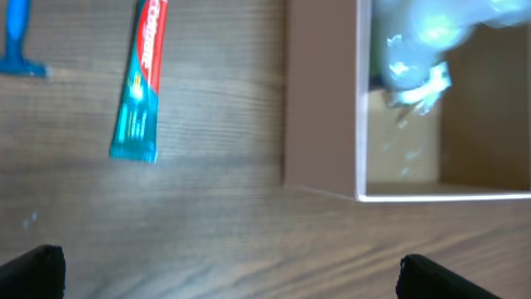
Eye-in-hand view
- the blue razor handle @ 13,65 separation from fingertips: 21.8 cm.
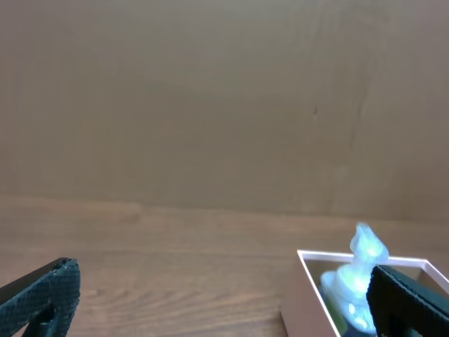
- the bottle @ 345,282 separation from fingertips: 26.3 cm.
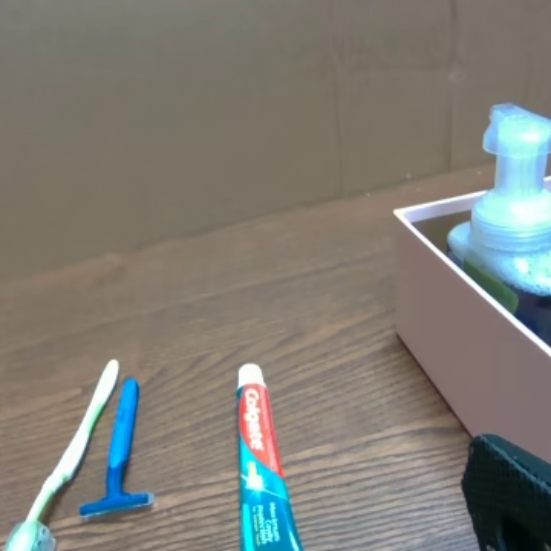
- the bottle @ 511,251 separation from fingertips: 22.1 cm.
